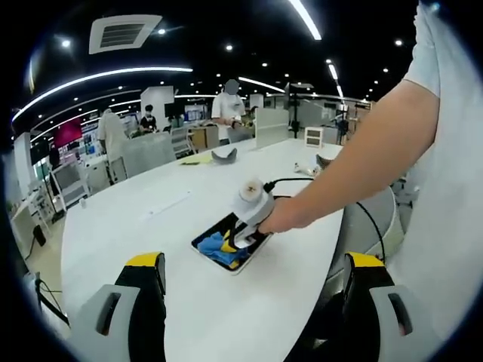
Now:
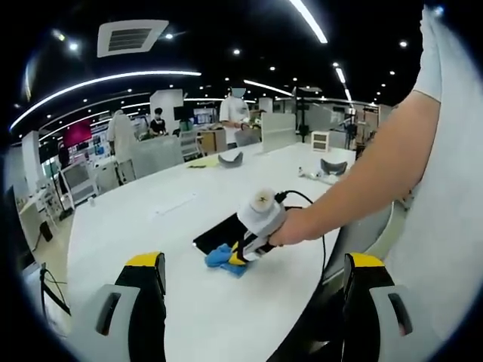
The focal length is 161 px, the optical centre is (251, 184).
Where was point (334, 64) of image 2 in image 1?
[327, 61]
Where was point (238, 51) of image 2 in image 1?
[231, 47]
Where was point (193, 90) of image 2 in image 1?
[185, 87]
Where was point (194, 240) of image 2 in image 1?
[192, 242]
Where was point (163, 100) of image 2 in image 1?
[154, 97]
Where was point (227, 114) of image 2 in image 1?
[219, 110]
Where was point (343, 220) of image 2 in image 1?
moved
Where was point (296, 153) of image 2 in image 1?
[289, 148]
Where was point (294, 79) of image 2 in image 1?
[286, 75]
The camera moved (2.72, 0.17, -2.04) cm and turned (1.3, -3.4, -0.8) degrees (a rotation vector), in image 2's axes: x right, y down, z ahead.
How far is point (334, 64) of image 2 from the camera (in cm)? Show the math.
In image 1: (327, 61)
Lens distortion: too large to triangulate
Depth ~ 302.2 cm
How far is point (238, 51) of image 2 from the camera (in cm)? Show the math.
In image 1: (231, 47)
Lens distortion: too large to triangulate
Depth ~ 306.8 cm
